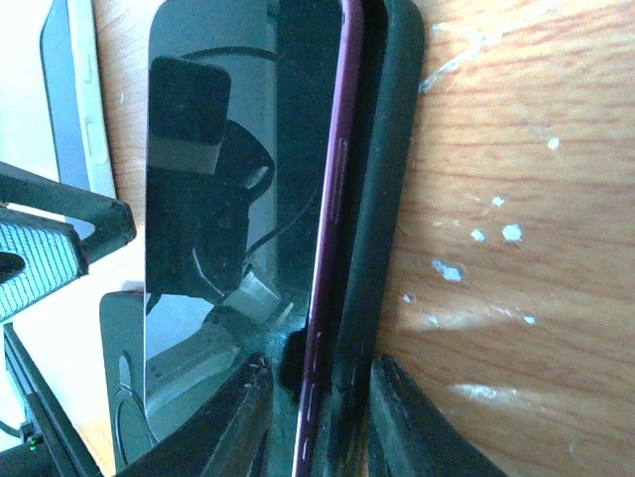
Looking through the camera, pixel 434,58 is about 8.2 cm away.
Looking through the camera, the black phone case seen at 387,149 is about 8.1 cm away.
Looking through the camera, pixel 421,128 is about 8.6 cm away.
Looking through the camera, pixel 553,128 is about 6.8 cm away.
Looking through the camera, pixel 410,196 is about 8.9 cm away.
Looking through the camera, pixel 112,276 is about 23.2 cm away.
